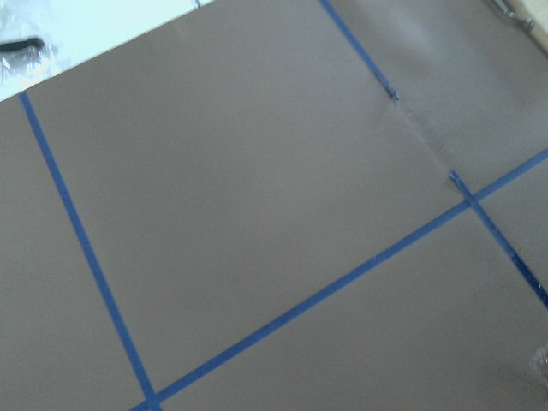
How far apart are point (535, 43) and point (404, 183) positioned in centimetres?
27.7

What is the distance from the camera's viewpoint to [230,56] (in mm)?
517

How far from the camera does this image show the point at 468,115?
0.492 metres

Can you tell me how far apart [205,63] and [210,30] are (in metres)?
0.052

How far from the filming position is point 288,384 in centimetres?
40.1

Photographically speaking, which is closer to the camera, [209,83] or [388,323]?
[388,323]

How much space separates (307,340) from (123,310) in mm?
197

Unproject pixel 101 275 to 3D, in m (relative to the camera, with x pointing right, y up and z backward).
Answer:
(-0.188, -0.074, -0.434)

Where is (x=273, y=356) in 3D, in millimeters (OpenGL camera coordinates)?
(-1, -153, -409)

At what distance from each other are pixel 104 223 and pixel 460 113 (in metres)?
0.445

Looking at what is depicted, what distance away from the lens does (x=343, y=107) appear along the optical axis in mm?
496

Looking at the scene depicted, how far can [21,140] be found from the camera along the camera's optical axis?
1.578ft

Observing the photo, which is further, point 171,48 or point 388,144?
point 171,48

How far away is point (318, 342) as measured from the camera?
41.3 cm

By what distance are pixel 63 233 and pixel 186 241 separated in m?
0.139

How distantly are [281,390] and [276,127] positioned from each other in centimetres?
29.6

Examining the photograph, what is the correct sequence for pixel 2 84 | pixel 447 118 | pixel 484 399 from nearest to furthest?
pixel 484 399 → pixel 447 118 → pixel 2 84

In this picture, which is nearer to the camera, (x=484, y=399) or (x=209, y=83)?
(x=484, y=399)

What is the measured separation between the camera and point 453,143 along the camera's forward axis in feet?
1.577

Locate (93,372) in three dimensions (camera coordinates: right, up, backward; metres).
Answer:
(-0.184, -0.167, -0.404)

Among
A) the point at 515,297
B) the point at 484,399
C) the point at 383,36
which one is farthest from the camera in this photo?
the point at 383,36

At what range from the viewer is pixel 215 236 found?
1.465 ft

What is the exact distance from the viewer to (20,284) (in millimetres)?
430
